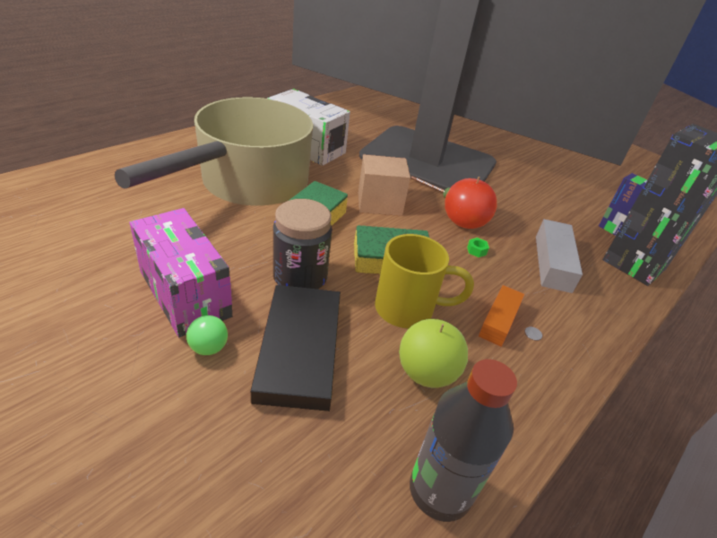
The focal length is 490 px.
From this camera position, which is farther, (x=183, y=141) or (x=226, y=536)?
(x=183, y=141)

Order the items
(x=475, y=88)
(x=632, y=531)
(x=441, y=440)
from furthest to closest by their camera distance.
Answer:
(x=632, y=531) → (x=475, y=88) → (x=441, y=440)

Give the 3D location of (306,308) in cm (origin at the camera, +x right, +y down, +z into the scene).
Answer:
(-5.8, 4.3, 54.1)

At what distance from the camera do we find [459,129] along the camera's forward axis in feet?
3.34

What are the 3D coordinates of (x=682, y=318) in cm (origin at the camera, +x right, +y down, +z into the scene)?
(106.4, 16.3, 160.8)

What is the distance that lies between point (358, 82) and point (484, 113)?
0.23 meters

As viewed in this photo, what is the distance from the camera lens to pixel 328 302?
0.55 metres

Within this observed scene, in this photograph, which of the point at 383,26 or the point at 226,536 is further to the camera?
the point at 383,26

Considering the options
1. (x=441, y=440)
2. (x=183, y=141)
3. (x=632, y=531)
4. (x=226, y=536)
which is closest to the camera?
(x=441, y=440)

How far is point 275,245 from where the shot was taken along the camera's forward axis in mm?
555

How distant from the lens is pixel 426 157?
85.9cm

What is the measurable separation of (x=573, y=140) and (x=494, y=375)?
1.845 ft

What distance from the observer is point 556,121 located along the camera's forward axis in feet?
2.47

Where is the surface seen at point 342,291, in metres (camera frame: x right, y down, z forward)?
(-0.019, 0.028, 0.600)

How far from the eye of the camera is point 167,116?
7.507 feet

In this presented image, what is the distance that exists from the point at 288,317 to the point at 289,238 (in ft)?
0.29

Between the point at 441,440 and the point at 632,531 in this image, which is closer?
the point at 441,440

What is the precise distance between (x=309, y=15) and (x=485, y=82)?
1.075ft

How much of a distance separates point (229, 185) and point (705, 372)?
1470 mm

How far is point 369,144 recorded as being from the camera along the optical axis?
0.89m

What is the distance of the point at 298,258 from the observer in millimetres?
548

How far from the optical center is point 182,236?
1.732ft

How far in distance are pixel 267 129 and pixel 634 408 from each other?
1.18m
